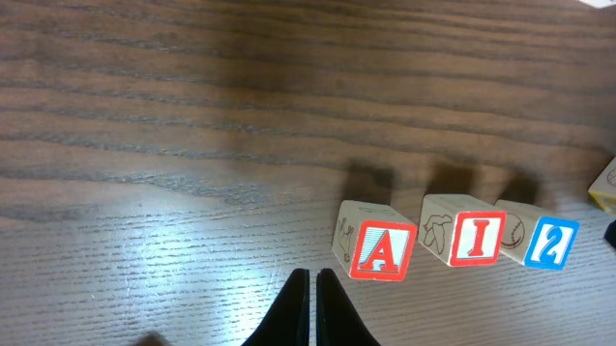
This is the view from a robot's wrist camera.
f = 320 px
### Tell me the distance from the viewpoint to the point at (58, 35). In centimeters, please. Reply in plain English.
In this image, the depth of the point at (58, 35) is roughly 12.8cm.

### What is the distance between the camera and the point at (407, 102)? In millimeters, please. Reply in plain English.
From the viewpoint of this photo, the point at (407, 102) is 166mm away.

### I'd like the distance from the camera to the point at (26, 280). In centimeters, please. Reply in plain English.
The distance between the lens and the point at (26, 280) is 14.6cm.

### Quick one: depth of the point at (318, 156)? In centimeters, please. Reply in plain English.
Along the camera's viewing axis, the point at (318, 156) is 16.3cm out.

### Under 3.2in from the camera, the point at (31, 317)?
Nope.

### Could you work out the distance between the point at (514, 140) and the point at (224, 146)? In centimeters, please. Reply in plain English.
The segment joining the point at (514, 140) and the point at (224, 146) has a length of 16.8cm.

